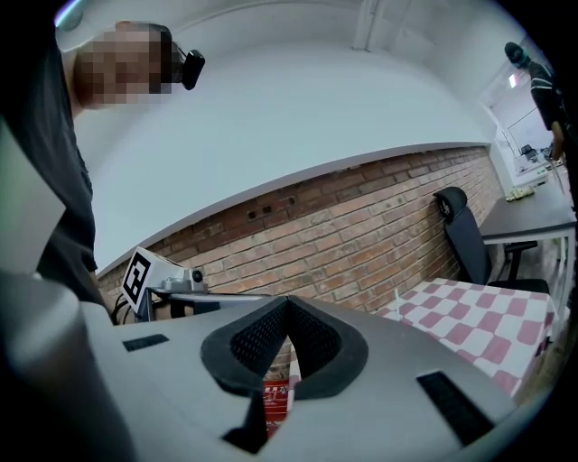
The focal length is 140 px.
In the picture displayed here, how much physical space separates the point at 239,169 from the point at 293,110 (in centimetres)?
38.2

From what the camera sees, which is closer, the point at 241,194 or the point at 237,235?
the point at 241,194

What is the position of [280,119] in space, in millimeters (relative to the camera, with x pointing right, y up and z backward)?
(-37, 489, -510)

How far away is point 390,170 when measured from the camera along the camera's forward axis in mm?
616

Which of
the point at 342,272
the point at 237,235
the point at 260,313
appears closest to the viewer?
the point at 260,313

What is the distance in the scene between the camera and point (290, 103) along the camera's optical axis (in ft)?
1.71

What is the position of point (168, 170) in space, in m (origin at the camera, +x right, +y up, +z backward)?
(-0.580, 0.283, -0.502)

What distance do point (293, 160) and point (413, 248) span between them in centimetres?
72.1

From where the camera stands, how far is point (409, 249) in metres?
0.56

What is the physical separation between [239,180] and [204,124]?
0.41 m

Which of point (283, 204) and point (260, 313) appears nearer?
point (260, 313)

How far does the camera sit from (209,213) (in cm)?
55.1

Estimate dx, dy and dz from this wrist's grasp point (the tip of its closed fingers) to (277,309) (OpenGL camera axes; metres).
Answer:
(-0.001, -0.006, 0.013)

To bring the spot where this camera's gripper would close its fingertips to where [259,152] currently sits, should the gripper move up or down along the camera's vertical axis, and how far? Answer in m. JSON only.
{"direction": "up", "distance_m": 0.357}

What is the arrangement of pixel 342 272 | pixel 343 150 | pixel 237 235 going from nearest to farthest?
pixel 343 150, pixel 342 272, pixel 237 235

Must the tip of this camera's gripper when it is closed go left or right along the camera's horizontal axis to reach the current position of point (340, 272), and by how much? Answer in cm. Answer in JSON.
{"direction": "right", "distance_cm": 23.2}

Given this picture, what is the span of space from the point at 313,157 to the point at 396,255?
596 millimetres

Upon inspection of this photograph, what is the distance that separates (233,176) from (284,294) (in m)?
0.54

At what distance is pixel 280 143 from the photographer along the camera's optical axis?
0.50 meters

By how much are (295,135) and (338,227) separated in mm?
436

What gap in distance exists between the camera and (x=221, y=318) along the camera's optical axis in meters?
0.06

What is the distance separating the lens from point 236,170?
49.1 cm

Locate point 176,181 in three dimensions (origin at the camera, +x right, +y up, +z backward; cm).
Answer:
(-50.6, 21.6, -49.7)

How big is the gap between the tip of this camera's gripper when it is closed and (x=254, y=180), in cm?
46.2

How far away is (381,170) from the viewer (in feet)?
2.03

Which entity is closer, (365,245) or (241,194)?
(241,194)

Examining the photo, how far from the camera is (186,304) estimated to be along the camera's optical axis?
4.32 inches
